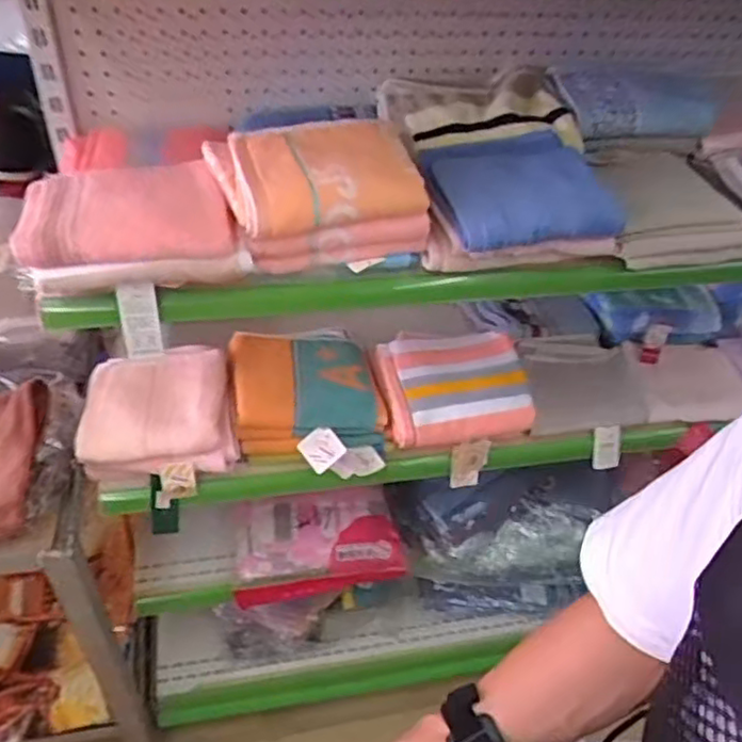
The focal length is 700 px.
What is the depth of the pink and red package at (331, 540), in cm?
116.4
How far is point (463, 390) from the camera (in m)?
0.972
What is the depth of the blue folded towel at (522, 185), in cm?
78.6
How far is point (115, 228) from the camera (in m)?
0.662
